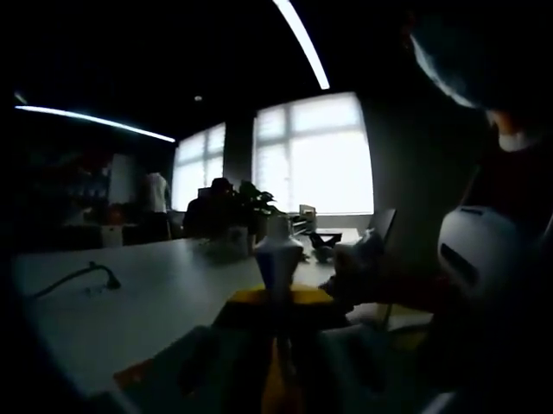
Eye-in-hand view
### checking depth order, the counter at (147, 293) or the point at (178, 145) nearer the camera?
Options: the point at (178, 145) | the counter at (147, 293)
the counter at (147, 293)

### Who's farther from the camera here, the point at (321, 147) or the point at (326, 80)?
Options: the point at (326, 80) | the point at (321, 147)
the point at (321, 147)

### How much distance separates the camera from the point at (380, 223)?
Options: 2.3 metres | 1.1 metres
1.1 metres

### Checking: how far is the point at (325, 145) from the counter at (147, 293)?
Options: 2.7 metres | 4.6 metres
2.7 metres

### how far between the point at (178, 145) and the point at (380, 223)
Options: 2.6 metres | 5.1 metres
5.1 metres

### Can you see whether the point at (316, 156) or the point at (250, 157) is farther from the camera?
Options: the point at (250, 157) | the point at (316, 156)
the point at (250, 157)

### What's the distance from my viewpoint to the point at (325, 145)?
Options: 1.3 metres | 2.6 metres
2.6 metres

